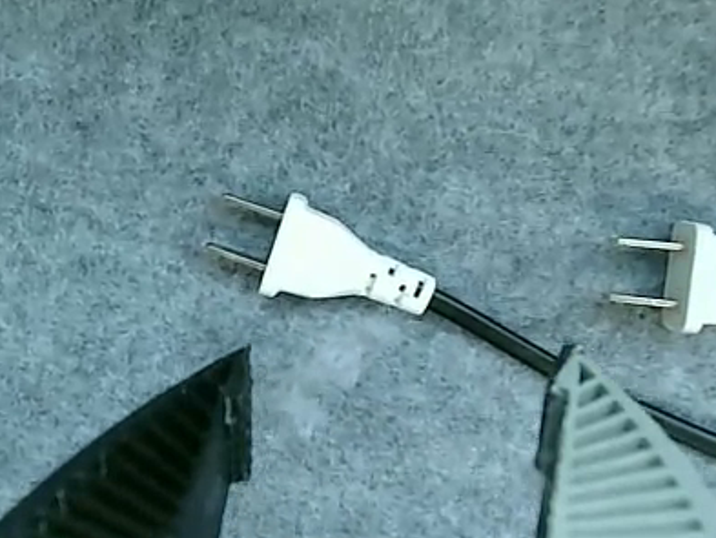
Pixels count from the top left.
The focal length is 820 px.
Camera distance of pixel (x=390, y=367), in cm? About 20.0 cm
Camera distance of pixel (x=569, y=334), in cm? About 19.7 cm
Camera distance of pixel (x=700, y=418), in cm? About 19.9 cm
Camera distance of pixel (x=365, y=227), in cm? About 19.5 cm
Camera distance of pixel (x=26, y=39), in cm? About 19.1 cm
Camera distance of pixel (x=525, y=163), in cm? About 19.1 cm
